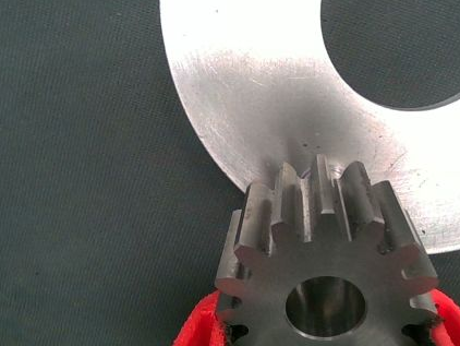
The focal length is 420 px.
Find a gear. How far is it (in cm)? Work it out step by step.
Position in the image: (326, 271)
Edges: (231, 325), (411, 224)
Apparent size = sqrt((411 - 231)**2 + (325 - 224)**2) = 206 px
Physical size ~ 3.9 cm
Depth = focal length * physical size / apparent size = 420 * 3.9 / 206 = 8.0 cm
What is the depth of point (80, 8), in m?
0.120
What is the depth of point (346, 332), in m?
0.081
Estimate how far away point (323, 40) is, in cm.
11.5
